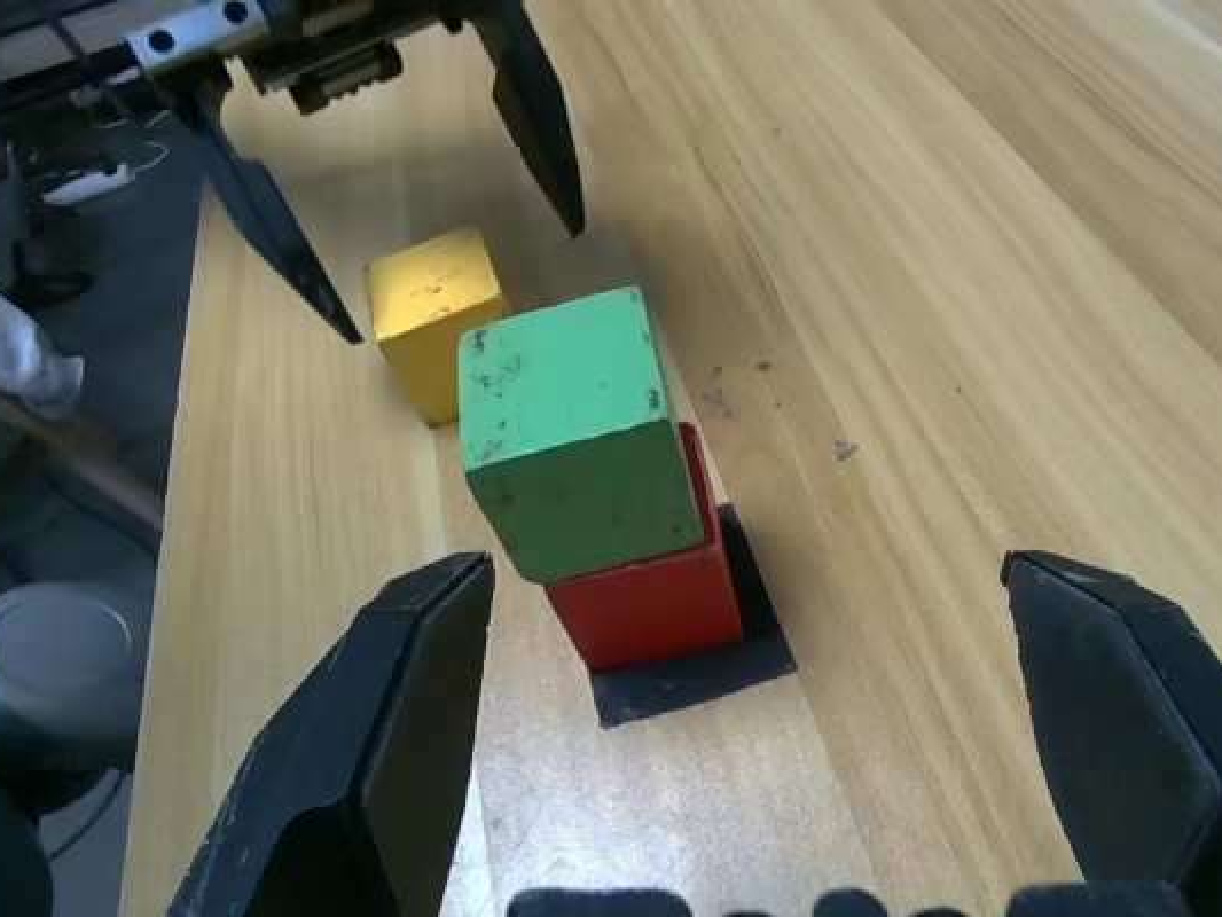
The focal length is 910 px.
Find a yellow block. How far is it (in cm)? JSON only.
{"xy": [429, 292], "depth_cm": 27.0}
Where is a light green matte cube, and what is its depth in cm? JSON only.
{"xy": [567, 425], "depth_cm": 16.9}
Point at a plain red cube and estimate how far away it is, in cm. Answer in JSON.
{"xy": [670, 606], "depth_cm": 20.8}
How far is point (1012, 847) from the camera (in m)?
0.181
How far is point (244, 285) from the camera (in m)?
0.355
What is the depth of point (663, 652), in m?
0.222
